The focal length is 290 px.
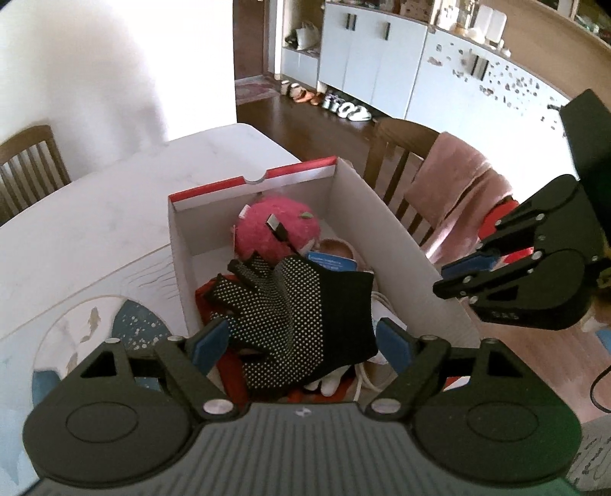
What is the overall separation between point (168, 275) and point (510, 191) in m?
0.630

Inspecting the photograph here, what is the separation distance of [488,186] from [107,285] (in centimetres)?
69.9

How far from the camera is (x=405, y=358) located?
0.324 feet

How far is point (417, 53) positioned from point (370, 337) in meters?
1.948

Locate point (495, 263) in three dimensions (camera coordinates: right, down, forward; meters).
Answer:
(0.148, 0.007, 0.185)

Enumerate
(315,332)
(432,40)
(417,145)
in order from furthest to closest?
(432,40), (417,145), (315,332)

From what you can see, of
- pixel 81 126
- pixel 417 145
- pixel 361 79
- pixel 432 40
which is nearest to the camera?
pixel 417 145

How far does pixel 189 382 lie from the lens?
6.9 centimetres

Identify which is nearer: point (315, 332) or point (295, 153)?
point (315, 332)

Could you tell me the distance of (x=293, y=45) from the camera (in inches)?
92.01

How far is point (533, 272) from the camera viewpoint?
122 mm

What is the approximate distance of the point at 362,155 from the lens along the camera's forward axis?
72.73 inches

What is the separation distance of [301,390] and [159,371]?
0.164 m

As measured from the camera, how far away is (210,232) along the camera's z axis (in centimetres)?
34.0

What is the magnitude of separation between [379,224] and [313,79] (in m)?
2.595

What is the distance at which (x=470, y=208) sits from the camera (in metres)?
0.532

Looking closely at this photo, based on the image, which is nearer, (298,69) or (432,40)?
(432,40)

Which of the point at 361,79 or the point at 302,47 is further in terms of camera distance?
the point at 302,47

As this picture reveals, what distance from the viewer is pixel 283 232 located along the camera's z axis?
28.1cm

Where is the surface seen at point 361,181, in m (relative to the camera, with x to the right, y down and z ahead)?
(0.065, -0.081, 0.308)

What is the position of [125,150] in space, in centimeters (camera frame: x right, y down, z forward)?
(-79.1, -46.5, 103.3)

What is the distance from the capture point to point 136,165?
18.88 inches

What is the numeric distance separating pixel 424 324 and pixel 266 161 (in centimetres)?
38.4
